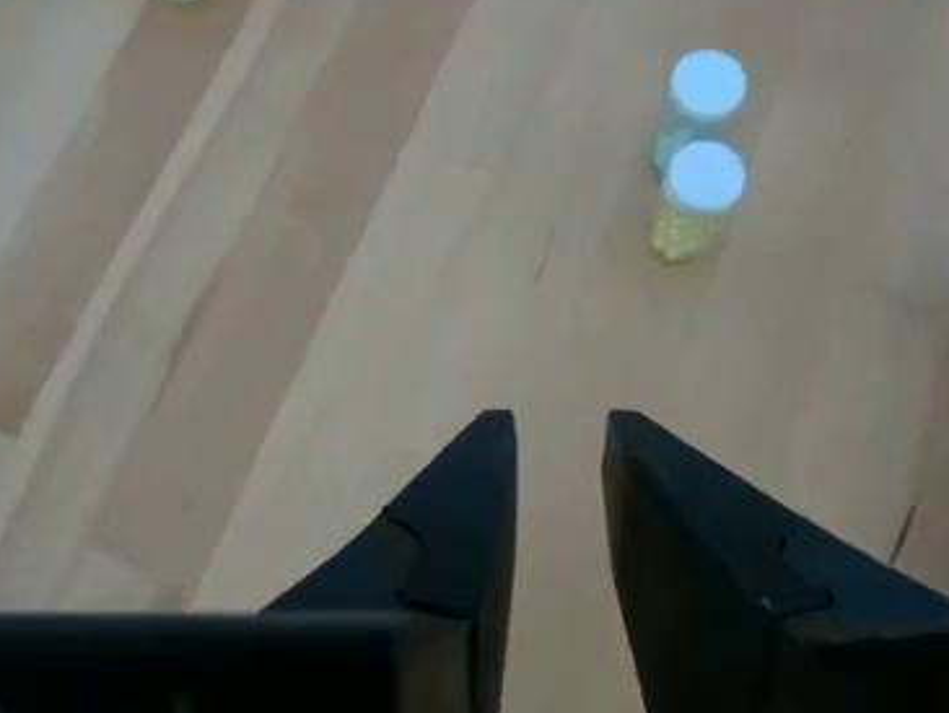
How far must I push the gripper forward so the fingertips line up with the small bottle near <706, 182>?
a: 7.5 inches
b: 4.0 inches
a
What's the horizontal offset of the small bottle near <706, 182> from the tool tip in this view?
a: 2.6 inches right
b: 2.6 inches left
a
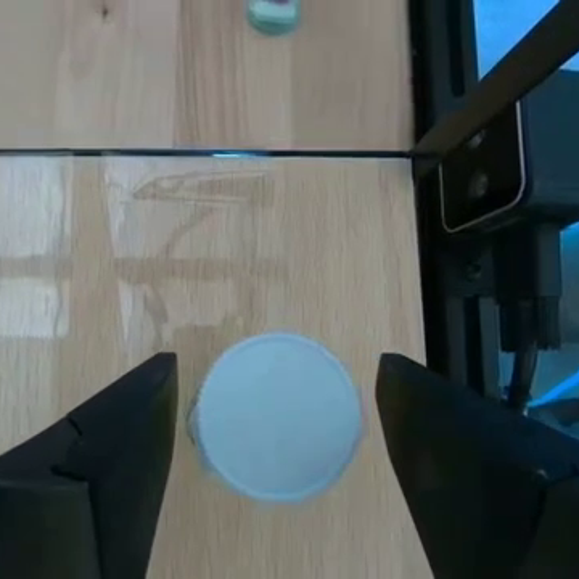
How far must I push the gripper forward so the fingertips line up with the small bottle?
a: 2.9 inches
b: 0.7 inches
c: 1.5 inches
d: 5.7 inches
d
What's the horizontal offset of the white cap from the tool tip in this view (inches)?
0.1 inches left
